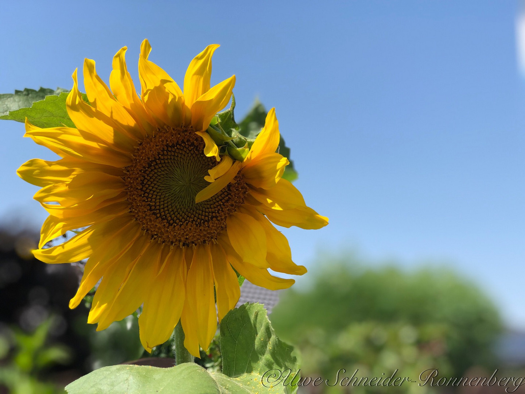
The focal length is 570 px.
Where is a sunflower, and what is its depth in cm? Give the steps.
Pixel: (162, 200)
Opposite edges: (76, 71), (233, 305)
Size in pixels = √((233 − 76)² + (305 − 71)²) = 282 px
True size ≈ 19.5 cm
Depth = focal length × true size ÷ size in pixels = 570 × 19.5 ÷ 282 = 39.4 cm
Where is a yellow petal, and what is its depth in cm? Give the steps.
Pixel: (77, 145)
Opposite edges: (26, 130), (130, 161)
Size in pixels = √((130 − 26)² + (161 − 130)²) = 109 px
True size ≈ 7.2 cm
Depth = focal length × true size ÷ size in pixels = 570 × 7.2 ÷ 109 = 37.7 cm
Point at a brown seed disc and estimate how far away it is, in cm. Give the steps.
Pixel: (178, 189)
Opposite edges: (144, 138), (212, 240)
Size in pixels = √((212 − 144)² + (240 − 138)²) = 123 px
True size ≈ 8.9 cm
Depth = focal length × true size ÷ size in pixels = 570 × 8.9 ÷ 123 = 41.2 cm
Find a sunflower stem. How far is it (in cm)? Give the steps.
Pixel: (181, 347)
Opposite edges: (178, 320), (183, 362)
Size in pixels = √((183 − 178)² + (362 − 320)²) = 42 px
True size ≈ 2.9 cm
Depth = focal length × true size ÷ size in pixels = 570 × 2.9 ÷ 42 = 39.4 cm
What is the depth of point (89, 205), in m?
0.392
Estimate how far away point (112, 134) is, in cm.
38.9
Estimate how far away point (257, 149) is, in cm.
36.0
